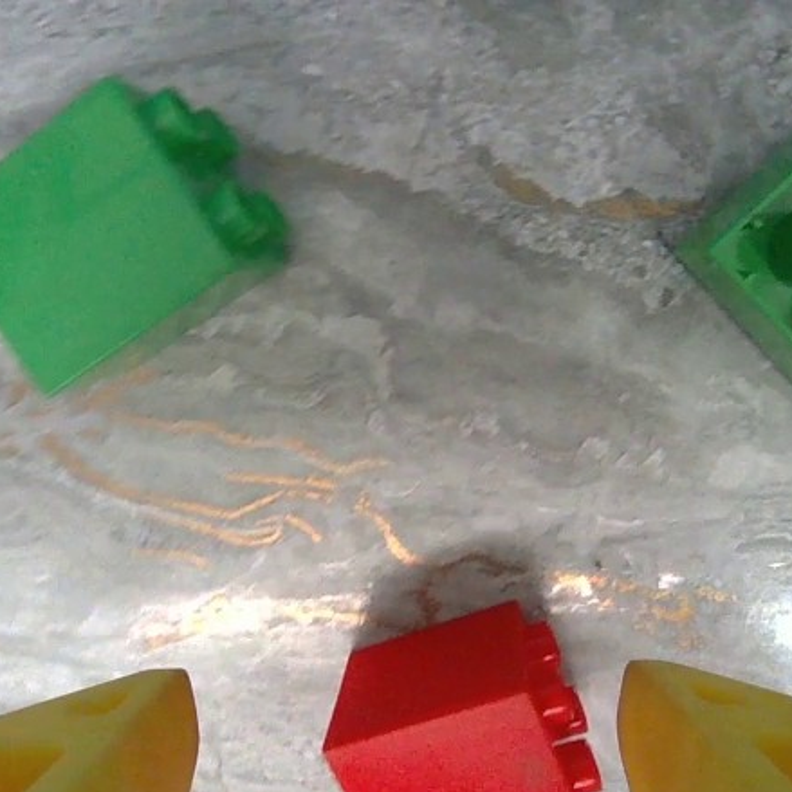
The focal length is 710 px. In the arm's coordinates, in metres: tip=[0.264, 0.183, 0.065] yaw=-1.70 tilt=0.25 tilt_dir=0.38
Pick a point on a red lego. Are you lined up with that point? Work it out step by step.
Red lego: pixel (460, 767)
Spot straight below the gripper: (438, 549)
Gap right in the picture ≈ 0.006 m
Gap up in the picture ≈ -0.029 m
Picture right, in the arm's axes = (cos(yaw), sin(yaw)) = (cos(-1.70), sin(-1.70)) = (-0.129, -0.992)
Picture up, in the arm's axes = (-sin(yaw), cos(yaw)) = (0.992, -0.129)
Move = gap right · picture right + gap up · picture up = 0.006 · (-0.129, -0.992) + (-0.029) · (0.992, -0.129) = (-0.030, -0.002) m
Goal = tip + move = (0.264, 0.183) + (-0.030, -0.002) = (0.234, 0.181) m
Length of the move = √((-0.030)² + (-0.002)²) = 0.030 m
Lined up (within 0.02 m)? 0.030 ≥ 0.02, so no
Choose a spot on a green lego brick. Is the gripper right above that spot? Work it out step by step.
Green lego brick: pixel (116, 230)
Spot straight below the gripper: (438, 549)
Gap right in the picture ≈ -0.044 m
Gap up in the picture ≈ 0.062 m
Picture right, in the arm's axes = (cos(yaw), sin(yaw)) = (cos(-1.70), sin(-1.70)) = (-0.129, -0.992)
Picture up, in the arm's axes = (-sin(yaw), cos(yaw)) = (0.992, -0.129)
Move = gap right · picture right + gap up · picture up = -0.044 · (-0.129, -0.992) + 0.062 · (0.992, -0.129) = (0.067, 0.036) m
Goal = tip + move = (0.264, 0.183) + (0.067, 0.036) = (0.331, 0.219) m
Length of the move = √(0.067² + 0.036²) = 0.076 m
Lined up (within 0.02 m)? 0.076 ≥ 0.02, so no
